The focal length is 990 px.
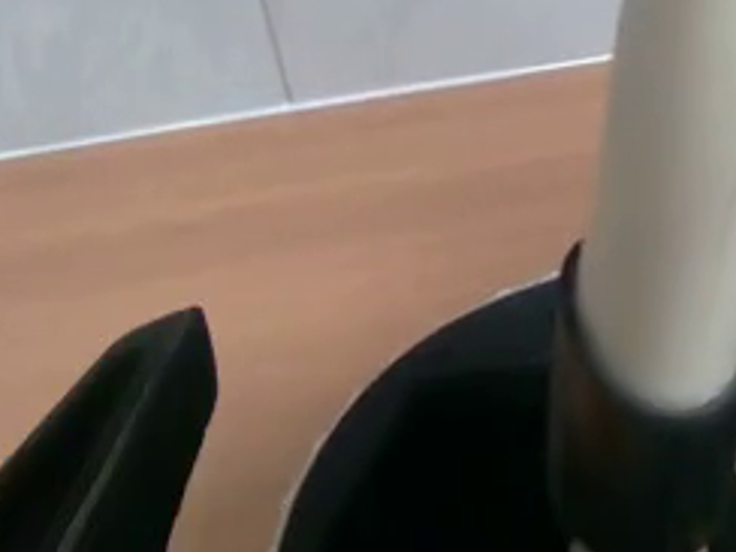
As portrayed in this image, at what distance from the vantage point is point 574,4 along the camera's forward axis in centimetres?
66.6

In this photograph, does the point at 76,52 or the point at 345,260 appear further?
the point at 76,52

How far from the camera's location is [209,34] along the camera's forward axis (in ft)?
2.204

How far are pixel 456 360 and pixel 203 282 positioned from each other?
1.200 ft

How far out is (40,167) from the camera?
0.656 metres

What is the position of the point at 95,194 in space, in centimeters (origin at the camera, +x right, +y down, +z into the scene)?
(-16.0, -4.7, 62.5)

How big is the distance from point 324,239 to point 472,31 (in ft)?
0.675

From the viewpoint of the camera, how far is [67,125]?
69.9 centimetres

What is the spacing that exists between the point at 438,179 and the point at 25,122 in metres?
0.291

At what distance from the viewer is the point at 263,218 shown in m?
0.584

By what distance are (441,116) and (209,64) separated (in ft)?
0.526

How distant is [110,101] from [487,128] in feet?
0.840

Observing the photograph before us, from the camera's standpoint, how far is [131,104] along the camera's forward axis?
69.9 centimetres

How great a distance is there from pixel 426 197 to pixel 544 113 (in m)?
0.113

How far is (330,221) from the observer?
1.882 ft

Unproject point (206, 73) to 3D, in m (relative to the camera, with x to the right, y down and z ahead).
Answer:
(-0.103, -0.132, 0.689)

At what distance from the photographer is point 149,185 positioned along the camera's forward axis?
0.624 metres

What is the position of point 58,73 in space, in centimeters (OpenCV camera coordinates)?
(-19.5, -12.8, 68.2)

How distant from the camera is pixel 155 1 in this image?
654 millimetres
